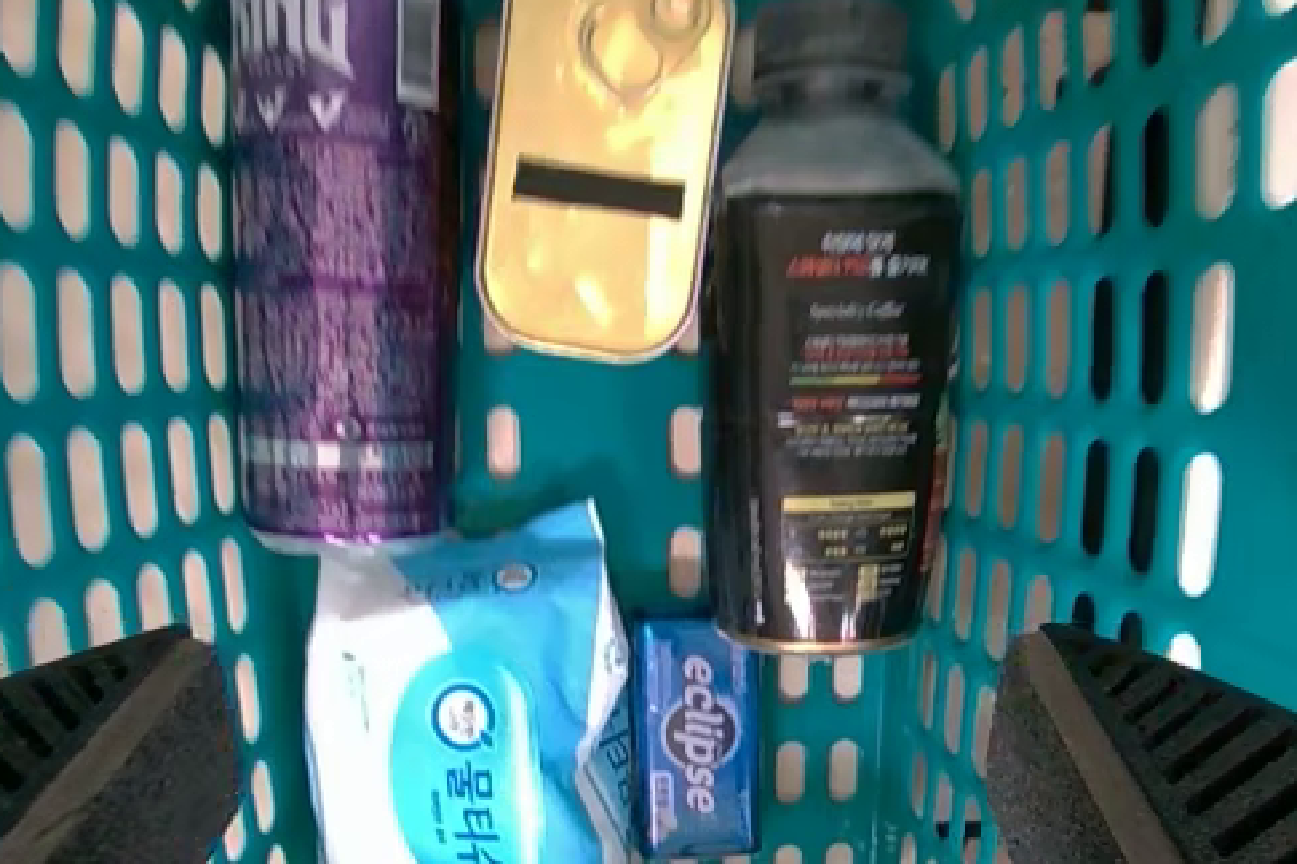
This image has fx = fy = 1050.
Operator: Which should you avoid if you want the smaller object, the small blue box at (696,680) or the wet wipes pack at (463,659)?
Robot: the wet wipes pack
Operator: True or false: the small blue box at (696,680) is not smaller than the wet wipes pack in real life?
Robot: false
